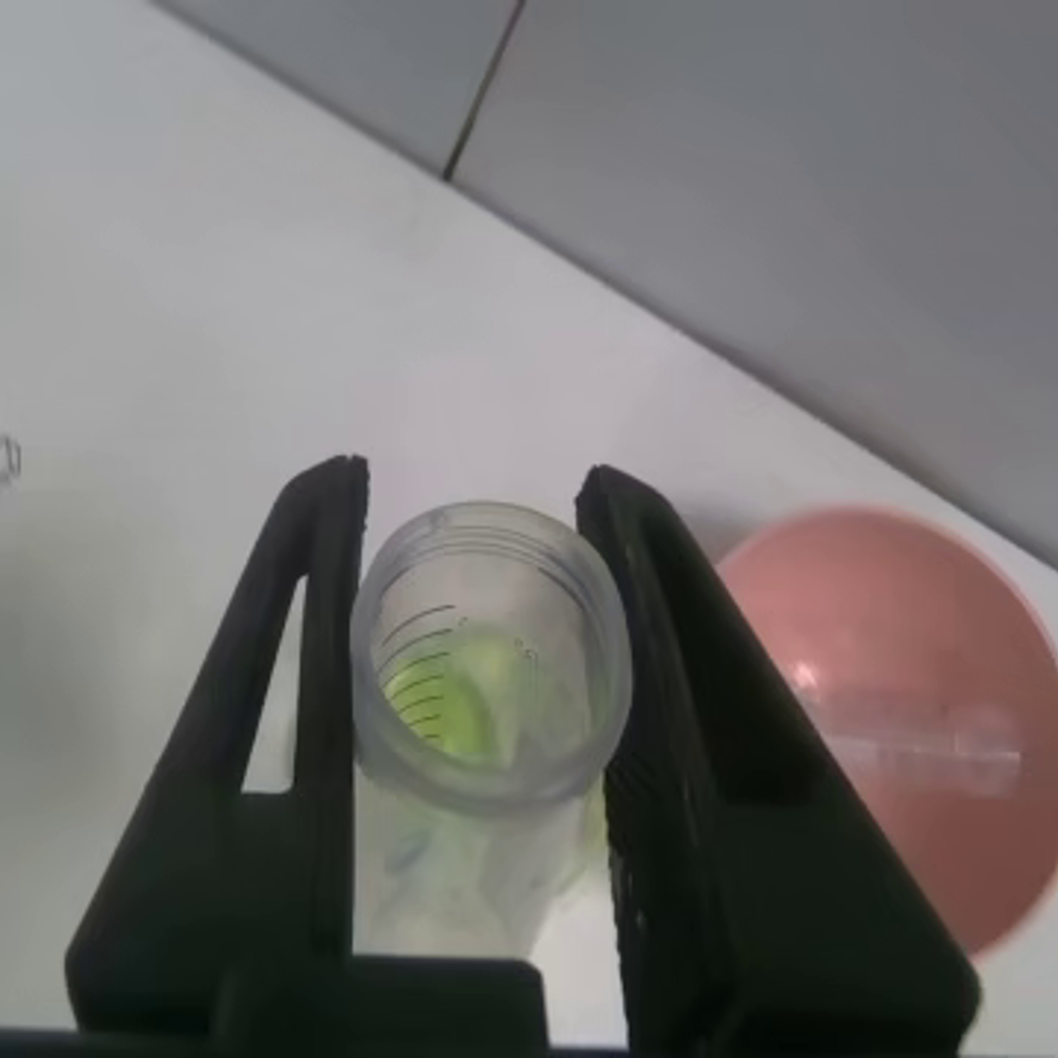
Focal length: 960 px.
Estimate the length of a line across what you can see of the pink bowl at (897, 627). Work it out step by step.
Real size ≈ 13.5 cm
Opposite edges: (823, 513), (1054, 871)
Apparent size = √((1054 − 823)² + (871 − 513)²) = 426 px
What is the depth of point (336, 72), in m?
0.370
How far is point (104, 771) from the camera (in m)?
0.323
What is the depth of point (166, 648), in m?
0.335
